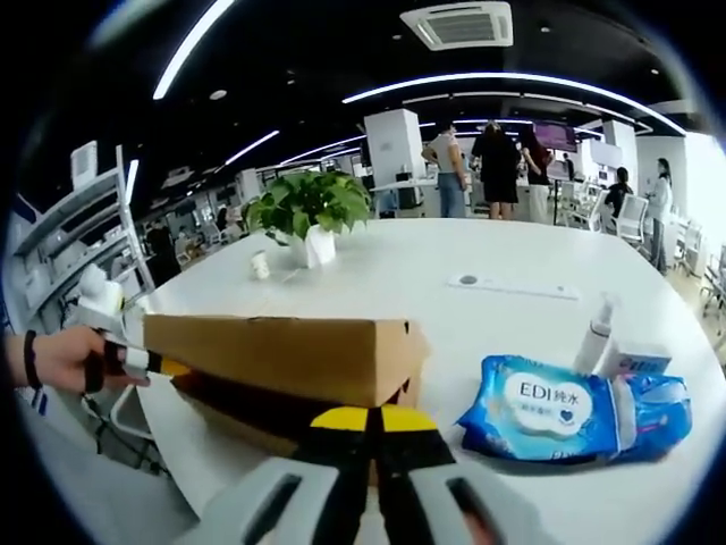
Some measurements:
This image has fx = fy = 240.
Query: Say the depth of the spot at x=414, y=94. I need it in centimeters.
Result: 380
Query: Guess how far the spot at x=258, y=174 is from the lens. I need it in centimeters.
Result: 542
Query: What's the z-distance of the spot at x=445, y=411 from the camera in centimeters?
Result: 24
Query: If you stretched a string from the spot at x=414, y=94 straight to the spot at x=260, y=210, how long would it be in centimeters?
Result: 530
Query: How far away from the viewer does the spot at x=180, y=215 sit in centimeters?
Result: 429
Query: The spot at x=180, y=215 from the spot at x=452, y=194, distance in centimeters?
Result: 602
